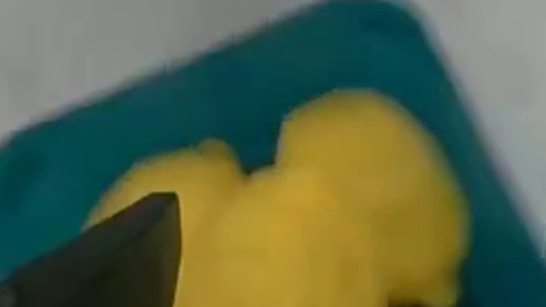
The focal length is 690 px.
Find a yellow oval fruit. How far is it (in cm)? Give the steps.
Location: (352, 137)
Endpoints: (315, 101), (458, 276)
Size in the image = √((458 − 315)² + (276 − 101)²) = 226 px
Real size ≈ 6.3 cm
Depth = focal length × real size / size in the image = 690 × 6.3 / 226 = 19.2 cm
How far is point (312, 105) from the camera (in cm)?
20.4
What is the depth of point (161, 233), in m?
0.091
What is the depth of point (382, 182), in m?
0.186
